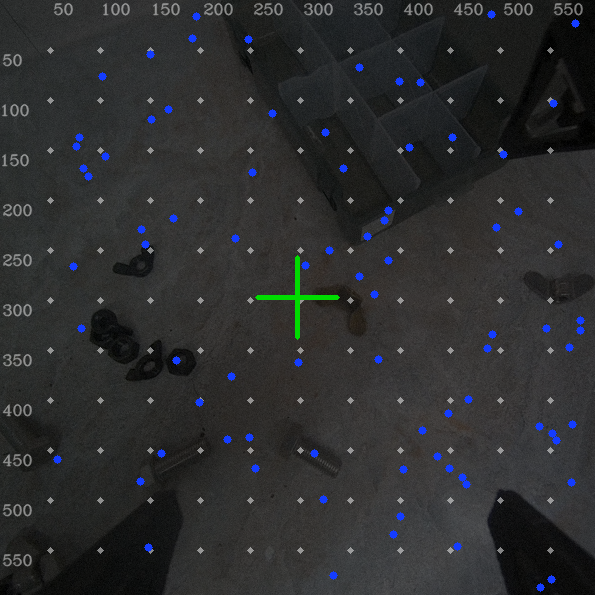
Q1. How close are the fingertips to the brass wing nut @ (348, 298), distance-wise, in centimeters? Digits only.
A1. 21.3

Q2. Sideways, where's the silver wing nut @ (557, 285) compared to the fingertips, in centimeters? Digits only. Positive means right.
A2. +20.7

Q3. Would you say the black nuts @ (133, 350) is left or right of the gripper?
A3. left

